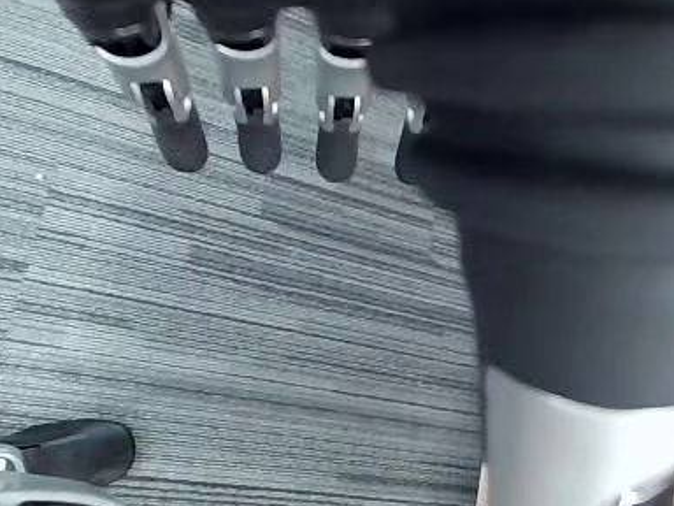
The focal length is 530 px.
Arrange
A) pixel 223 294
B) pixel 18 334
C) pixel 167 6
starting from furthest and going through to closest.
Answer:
pixel 223 294
pixel 18 334
pixel 167 6

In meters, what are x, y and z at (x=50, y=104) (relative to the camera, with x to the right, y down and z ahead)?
(-0.314, -0.162, 0.586)

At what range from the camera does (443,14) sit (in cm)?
4.6

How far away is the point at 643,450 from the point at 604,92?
3.6 centimetres

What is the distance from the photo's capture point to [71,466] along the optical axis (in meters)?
0.477

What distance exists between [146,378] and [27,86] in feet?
1.113

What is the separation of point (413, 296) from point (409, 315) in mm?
27

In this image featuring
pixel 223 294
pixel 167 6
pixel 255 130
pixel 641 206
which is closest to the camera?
pixel 641 206

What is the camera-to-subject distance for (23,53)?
585mm

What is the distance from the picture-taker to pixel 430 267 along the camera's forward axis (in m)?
0.739

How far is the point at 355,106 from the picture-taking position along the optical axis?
6.63 inches

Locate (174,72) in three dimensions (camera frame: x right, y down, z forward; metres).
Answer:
(-0.039, -0.043, 0.130)

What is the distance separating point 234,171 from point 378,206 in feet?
0.652

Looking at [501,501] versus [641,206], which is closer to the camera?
[641,206]

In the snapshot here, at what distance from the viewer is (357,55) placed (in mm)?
133

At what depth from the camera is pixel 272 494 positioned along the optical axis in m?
0.585

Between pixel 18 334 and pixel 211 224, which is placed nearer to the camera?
pixel 18 334

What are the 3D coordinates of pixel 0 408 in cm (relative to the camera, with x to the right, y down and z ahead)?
(-32.2, 14.8, 50.1)

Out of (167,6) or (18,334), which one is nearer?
(167,6)

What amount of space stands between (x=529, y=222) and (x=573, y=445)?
0.083 ft

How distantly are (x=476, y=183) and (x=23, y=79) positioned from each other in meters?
0.658

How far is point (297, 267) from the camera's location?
0.659 meters

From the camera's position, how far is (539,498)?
0.200 feet
